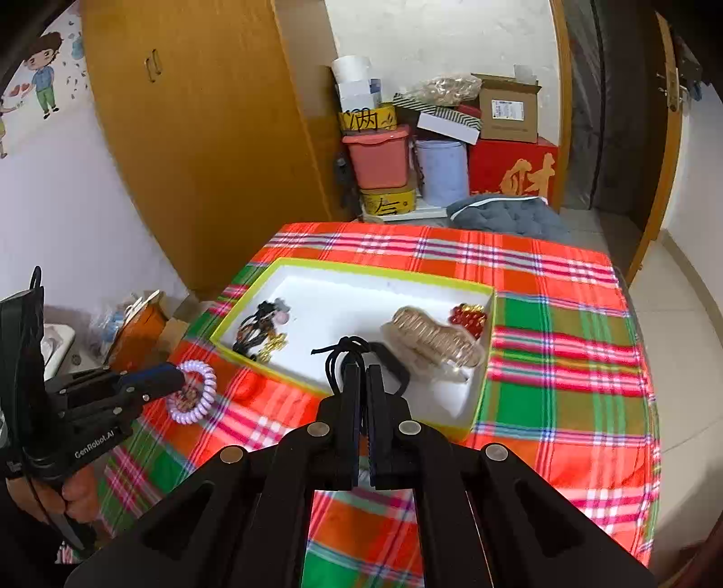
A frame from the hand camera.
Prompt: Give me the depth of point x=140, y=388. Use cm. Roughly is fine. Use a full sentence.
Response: Point x=140, y=388 appears at a camera distance of 15cm.

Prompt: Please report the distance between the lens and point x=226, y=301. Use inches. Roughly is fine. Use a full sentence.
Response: The estimated depth of point x=226, y=301 from the camera is 15in.

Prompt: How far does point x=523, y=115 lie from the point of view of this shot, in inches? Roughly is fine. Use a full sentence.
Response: In this image, the depth of point x=523, y=115 is roughly 29in.

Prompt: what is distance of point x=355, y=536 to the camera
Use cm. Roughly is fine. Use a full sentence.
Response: Point x=355, y=536 lies at roughly 16cm from the camera.

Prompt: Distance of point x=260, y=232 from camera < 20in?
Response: no

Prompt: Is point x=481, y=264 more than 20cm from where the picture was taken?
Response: yes

